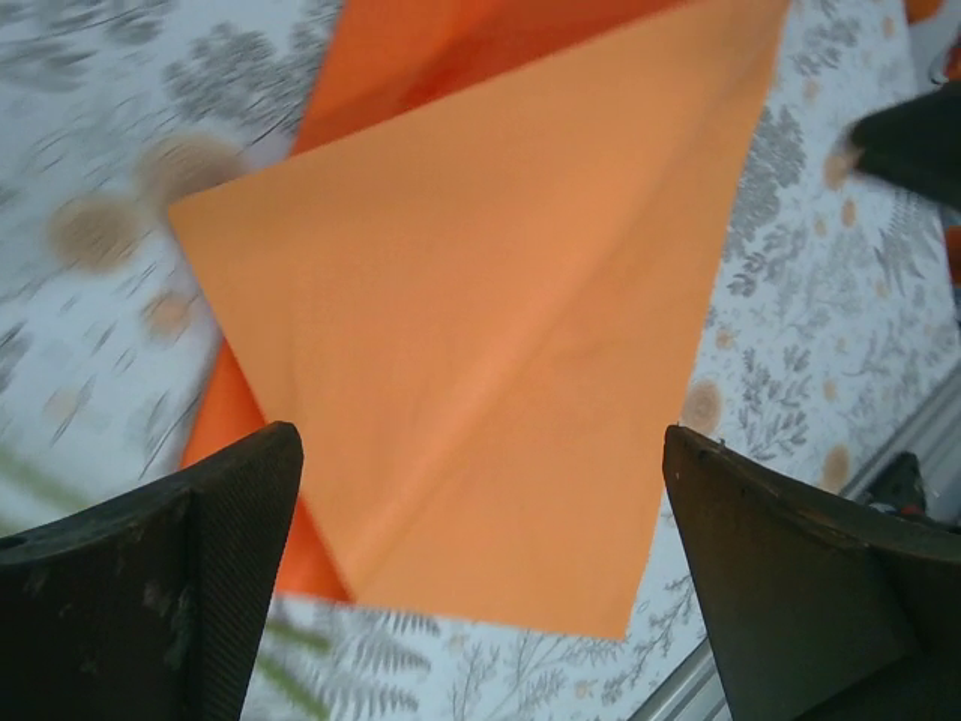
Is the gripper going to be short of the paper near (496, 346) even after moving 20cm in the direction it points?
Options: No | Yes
No
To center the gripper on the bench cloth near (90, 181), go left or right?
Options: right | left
left
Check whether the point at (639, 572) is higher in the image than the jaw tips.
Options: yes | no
no
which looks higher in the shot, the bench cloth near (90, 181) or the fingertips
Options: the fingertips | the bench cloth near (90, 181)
the bench cloth near (90, 181)
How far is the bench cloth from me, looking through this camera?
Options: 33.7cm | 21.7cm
21.7cm
